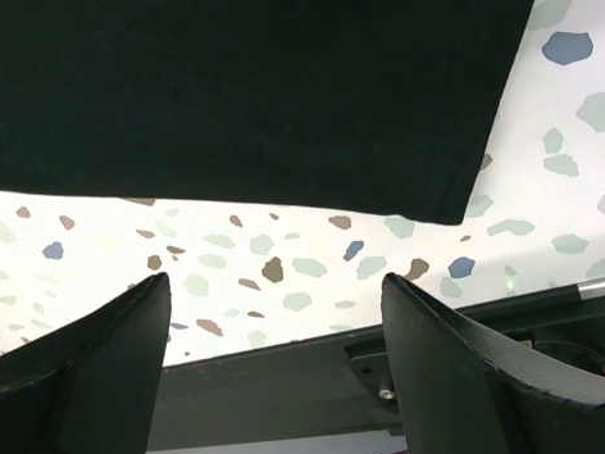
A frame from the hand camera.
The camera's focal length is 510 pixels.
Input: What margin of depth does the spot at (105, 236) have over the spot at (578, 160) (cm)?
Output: 6.7 centimetres
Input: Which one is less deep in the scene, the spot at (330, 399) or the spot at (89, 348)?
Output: the spot at (89, 348)
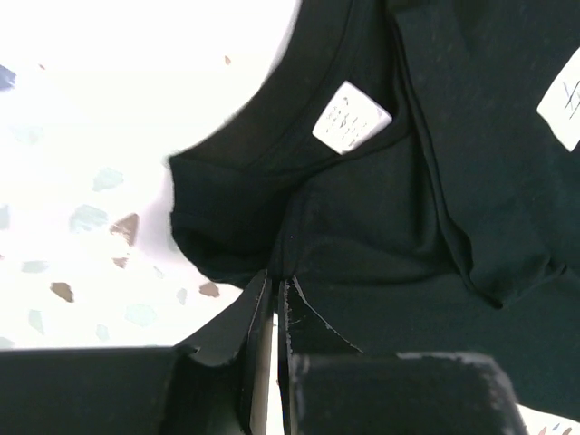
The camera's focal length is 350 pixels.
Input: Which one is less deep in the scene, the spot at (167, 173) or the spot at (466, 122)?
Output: the spot at (167, 173)
